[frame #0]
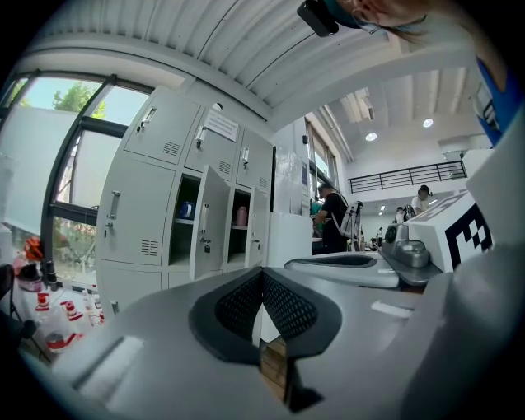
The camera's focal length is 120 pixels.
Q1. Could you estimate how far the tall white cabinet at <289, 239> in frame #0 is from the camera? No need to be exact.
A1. I'd estimate 1.0 m.

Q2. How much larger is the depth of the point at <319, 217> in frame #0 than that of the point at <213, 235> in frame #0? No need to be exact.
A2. I'd say 1.1 m.

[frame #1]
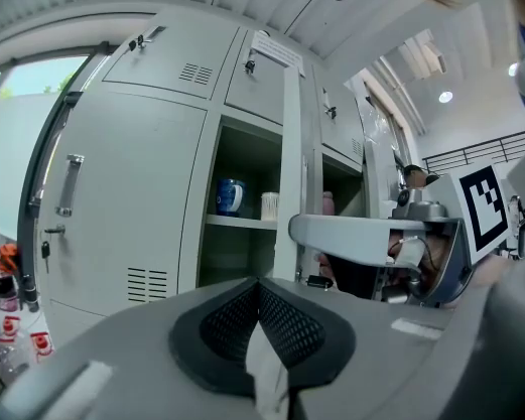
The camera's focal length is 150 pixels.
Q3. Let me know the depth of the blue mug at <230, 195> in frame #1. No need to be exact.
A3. That's 0.4 m.

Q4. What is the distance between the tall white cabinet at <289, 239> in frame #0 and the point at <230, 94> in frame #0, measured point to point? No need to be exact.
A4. Around 1.9 m.

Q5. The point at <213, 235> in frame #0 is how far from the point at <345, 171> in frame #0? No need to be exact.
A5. Somewhere around 7.2 m.

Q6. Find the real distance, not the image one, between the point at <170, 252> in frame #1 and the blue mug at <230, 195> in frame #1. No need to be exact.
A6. approx 0.2 m

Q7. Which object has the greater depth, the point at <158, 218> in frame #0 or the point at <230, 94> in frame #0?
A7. My answer is the point at <230, 94> in frame #0.

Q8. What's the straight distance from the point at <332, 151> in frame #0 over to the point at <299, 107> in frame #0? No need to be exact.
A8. 4.8 m

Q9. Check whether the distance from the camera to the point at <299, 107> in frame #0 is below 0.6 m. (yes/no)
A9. No.

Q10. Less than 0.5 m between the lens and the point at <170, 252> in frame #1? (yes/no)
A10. Yes.

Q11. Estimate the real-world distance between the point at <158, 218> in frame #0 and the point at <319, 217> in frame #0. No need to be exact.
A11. Around 1.7 m, point to point.

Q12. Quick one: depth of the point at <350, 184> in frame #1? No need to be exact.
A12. 0.6 m, roughly.

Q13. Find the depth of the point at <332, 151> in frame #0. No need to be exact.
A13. Estimated at 5.1 m.

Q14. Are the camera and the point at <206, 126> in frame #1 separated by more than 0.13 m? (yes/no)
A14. Yes.

